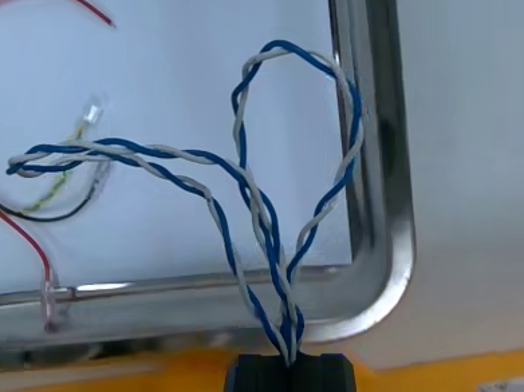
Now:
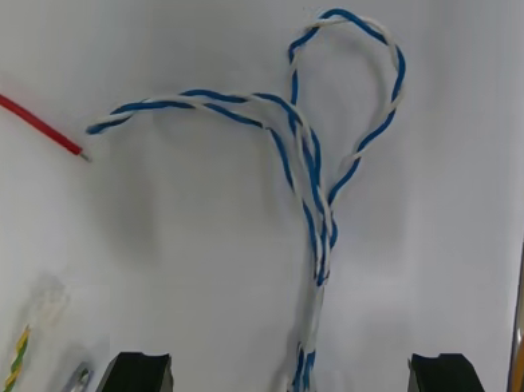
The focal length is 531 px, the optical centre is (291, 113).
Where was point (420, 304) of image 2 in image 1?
[286, 101]
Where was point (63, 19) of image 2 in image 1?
out of view
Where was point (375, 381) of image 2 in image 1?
[269, 154]
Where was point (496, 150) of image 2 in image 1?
[310, 10]
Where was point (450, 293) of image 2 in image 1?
[301, 93]
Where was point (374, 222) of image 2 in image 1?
[256, 53]
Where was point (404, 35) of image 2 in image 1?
out of view
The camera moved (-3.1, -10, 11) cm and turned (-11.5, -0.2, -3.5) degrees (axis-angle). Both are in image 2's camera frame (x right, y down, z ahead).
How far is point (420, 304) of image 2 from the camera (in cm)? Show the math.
Same point in image 1: (286, 101)
Lens distortion: small
Without the rotation = (286, 101) rotated by (11.5, 0.2, 3.5) degrees = (292, -8)
Shift in y = -8 - 304 = -312 px
Pixels from centre = -8 - 113 = -121 px
Depth = (focal length * move down - pixels from centre * move ahead) / shift = (531 * (-10) - (-121) * 11) / (-312) = (-5310 - (-1331)) / (-312) = -3979 / (-312) = 12.8 cm
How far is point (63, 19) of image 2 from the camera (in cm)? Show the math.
Same point in image 1: out of view, so can't triangulate
Depth ~ 10.4 cm
